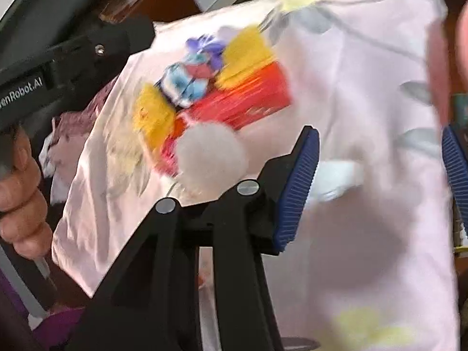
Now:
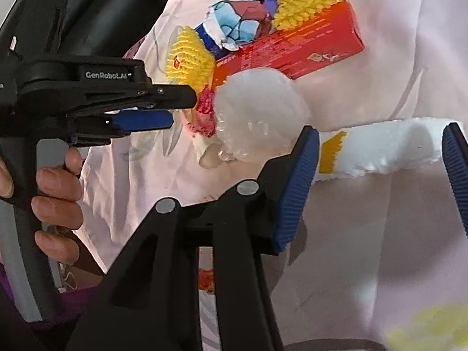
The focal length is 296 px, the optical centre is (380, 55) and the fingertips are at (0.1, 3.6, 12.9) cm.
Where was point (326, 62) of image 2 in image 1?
[261, 114]
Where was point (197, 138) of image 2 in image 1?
[164, 178]
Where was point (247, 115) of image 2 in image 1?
[201, 160]
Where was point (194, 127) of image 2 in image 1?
[160, 169]
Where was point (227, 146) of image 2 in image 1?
[187, 184]
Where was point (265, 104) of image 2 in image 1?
[214, 151]
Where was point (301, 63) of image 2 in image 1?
[241, 116]
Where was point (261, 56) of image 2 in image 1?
[210, 110]
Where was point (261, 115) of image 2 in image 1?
[212, 160]
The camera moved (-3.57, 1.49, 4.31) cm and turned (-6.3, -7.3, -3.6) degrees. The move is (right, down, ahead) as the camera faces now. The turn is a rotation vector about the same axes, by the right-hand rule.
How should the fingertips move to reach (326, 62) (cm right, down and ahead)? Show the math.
In image 1: (261, 114)
Lens distortion: too large to triangulate
Depth by eye: about 22.4 cm
Right of the camera = (x - centre x) * depth / focal length = (326 - 380) * 22.4 / 296 = -4.1 cm
Down from the camera = (y - centre y) * depth / focal length = (62 - 55) * 22.4 / 296 = 0.5 cm
From the fingertips = (right, down, depth) - fingertips = (-4.1, 0.5, 22.4) - (0.1, 3.6, 12.9) = (-4.2, -3.1, 9.5) cm
Is that point where the fingertips would close? no
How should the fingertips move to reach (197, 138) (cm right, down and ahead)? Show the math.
In image 1: (164, 178)
Lens distortion: too large to triangulate
Depth by eye: about 20.2 cm
Right of the camera: about -15.0 cm
Down from the camera: about 6.8 cm
From the fingertips = (right, down, depth) - fingertips = (-15.0, 6.8, 20.2) - (0.1, 3.6, 12.9) = (-15.1, 3.2, 7.3) cm
Is that point where the fingertips would close? no
